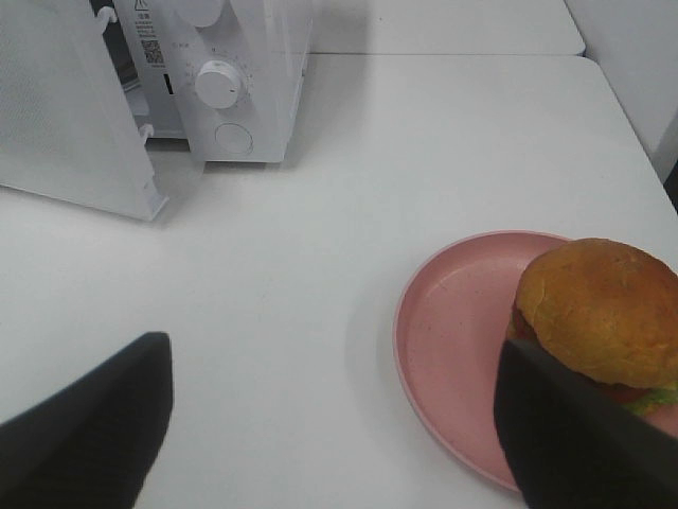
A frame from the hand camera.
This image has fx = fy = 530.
[INFO] the microwave seen at (229, 75) alignment move from the gripper axis (centimetres; use signs: + is left and down): 8, -4
[INFO] lateral move to align with the pink plate seen at (455, 317) (centimetres; positive means left): -9
[INFO] the burger seen at (600, 309) L-R distance from jaws (centimetres; use signs: + is left): -14
[INFO] remaining stroke from the fingertips to the microwave seen at (229, 75) (centimetres): 36
